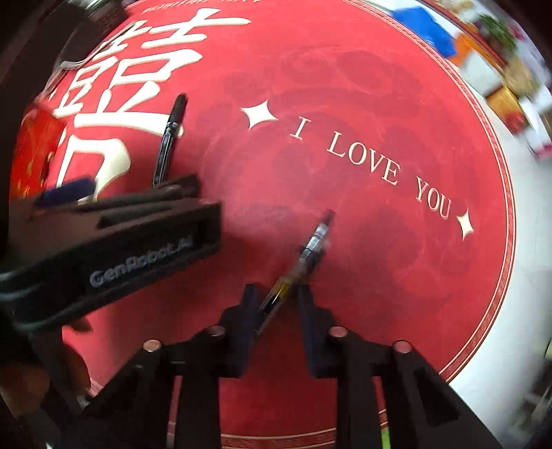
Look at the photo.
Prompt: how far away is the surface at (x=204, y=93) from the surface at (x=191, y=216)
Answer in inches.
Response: It comes to 5.3 inches.

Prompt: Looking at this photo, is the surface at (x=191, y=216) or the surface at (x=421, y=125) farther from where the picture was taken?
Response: The surface at (x=421, y=125), it's more distant.

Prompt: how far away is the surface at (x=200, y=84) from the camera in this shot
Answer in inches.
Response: 5.4 inches, roughly.

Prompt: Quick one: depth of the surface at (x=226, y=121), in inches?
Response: I'd estimate 5.3 inches.

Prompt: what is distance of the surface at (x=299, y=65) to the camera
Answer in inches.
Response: 5.5 inches, roughly.

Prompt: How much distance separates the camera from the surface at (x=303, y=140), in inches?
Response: About 5.3 inches.

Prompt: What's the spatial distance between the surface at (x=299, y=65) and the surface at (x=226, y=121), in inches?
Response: roughly 3.3 inches

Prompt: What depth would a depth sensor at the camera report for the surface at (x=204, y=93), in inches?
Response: I'd estimate 5.4 inches.

